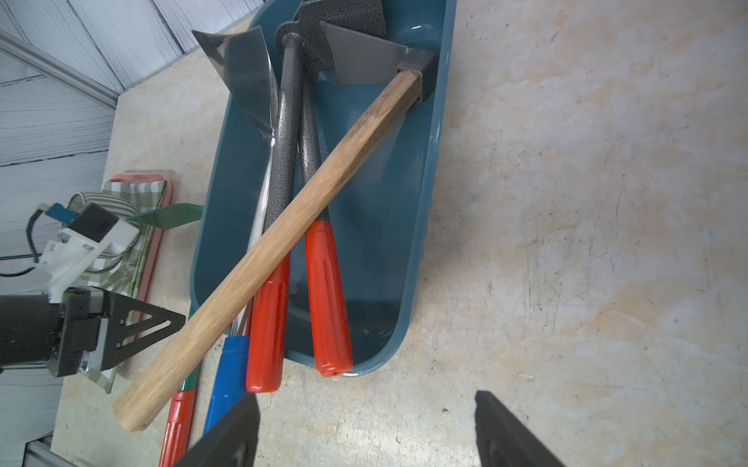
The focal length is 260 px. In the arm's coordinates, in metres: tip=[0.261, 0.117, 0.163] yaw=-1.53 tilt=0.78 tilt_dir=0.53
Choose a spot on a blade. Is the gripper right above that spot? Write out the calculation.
Blade: pixel (237, 52)
Where the gripper would land: (445, 343)
Error right in the image ~ -0.165 m
Error up in the image ~ 0.255 m
Image right, in the arm's axes = (cos(yaw), sin(yaw)) = (cos(-1.53), sin(-1.53)) = (0.041, -0.999)
Image up, in the arm's axes = (-sin(yaw), cos(yaw)) = (0.999, 0.041)
Move = error right * image right + error up * image up = -0.165 * (0.041, -0.999) + 0.255 * (0.999, 0.041) = (0.248, 0.175) m
Goal = tip + move = (0.261, 0.117) + (0.248, 0.175) = (0.509, 0.292) m
Length of the move = sqrt(0.248**2 + 0.175**2) = 0.304 m
Lined up (within 0.02 m)? 0.304 >= 0.02, so no
